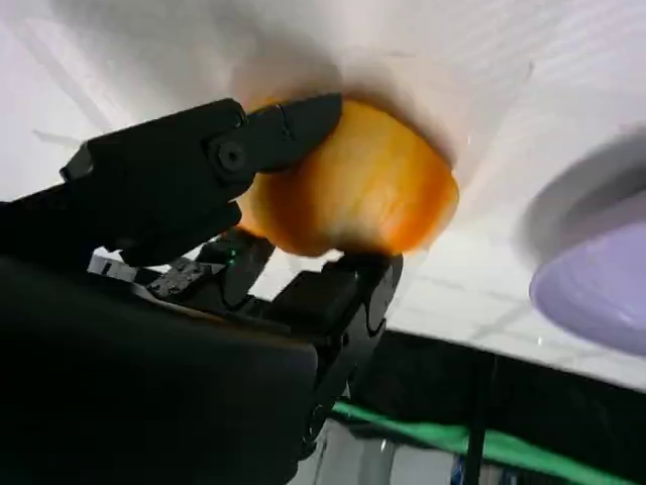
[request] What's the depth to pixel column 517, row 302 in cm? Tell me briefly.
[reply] Seen from the camera, pixel column 517, row 302 lies at a depth of 26.8 centimeters.
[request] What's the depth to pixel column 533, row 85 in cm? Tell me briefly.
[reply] Seen from the camera, pixel column 533, row 85 lies at a depth of 11.3 centimeters.
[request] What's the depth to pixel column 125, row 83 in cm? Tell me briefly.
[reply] Seen from the camera, pixel column 125, row 83 lies at a depth of 16.4 centimeters.
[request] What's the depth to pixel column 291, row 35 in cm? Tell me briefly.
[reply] Seen from the camera, pixel column 291, row 35 lies at a depth of 12.0 centimeters.
